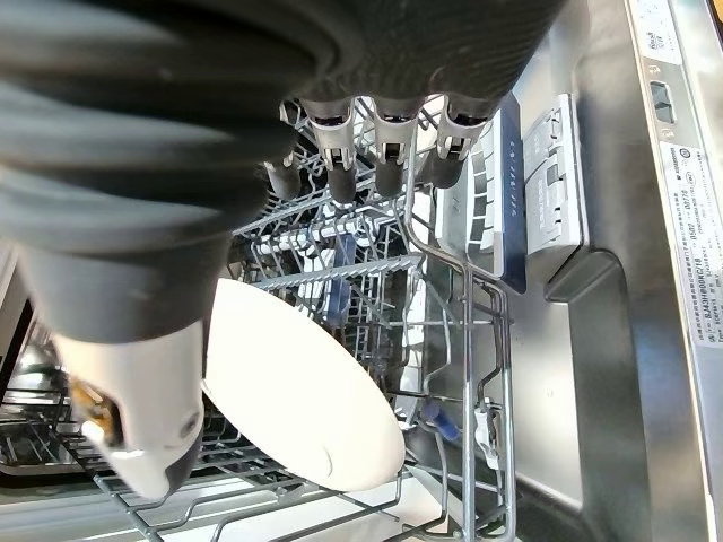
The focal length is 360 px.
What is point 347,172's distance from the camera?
0.538 feet

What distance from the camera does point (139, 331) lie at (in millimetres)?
61

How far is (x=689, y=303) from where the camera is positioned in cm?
15.5

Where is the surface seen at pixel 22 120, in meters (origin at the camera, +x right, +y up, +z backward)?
(-0.041, 0.021, -0.045)

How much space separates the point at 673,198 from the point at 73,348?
0.781 ft

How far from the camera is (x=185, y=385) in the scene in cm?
7.4

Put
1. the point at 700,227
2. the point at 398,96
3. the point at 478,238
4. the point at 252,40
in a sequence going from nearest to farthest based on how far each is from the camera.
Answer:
the point at 252,40 → the point at 398,96 → the point at 700,227 → the point at 478,238

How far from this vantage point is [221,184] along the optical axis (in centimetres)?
5.7

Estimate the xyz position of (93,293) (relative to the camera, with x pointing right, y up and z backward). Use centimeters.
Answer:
(-4.0, -0.1, -5.7)

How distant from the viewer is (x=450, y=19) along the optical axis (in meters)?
0.065

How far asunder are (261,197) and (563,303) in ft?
0.899

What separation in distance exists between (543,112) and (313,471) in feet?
1.098

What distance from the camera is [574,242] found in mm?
230

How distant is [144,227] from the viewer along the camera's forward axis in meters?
0.053

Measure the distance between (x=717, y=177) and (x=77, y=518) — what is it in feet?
1.540

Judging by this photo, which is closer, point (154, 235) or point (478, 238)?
point (154, 235)

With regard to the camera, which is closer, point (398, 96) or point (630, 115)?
point (398, 96)

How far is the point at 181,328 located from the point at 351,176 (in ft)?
0.411

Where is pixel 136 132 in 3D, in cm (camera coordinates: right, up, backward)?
(-2.8, 2.1, -4.7)

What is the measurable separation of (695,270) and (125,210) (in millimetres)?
217

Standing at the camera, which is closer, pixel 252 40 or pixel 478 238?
pixel 252 40

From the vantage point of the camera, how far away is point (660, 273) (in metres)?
0.168

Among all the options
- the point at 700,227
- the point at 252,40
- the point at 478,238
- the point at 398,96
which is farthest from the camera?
the point at 478,238
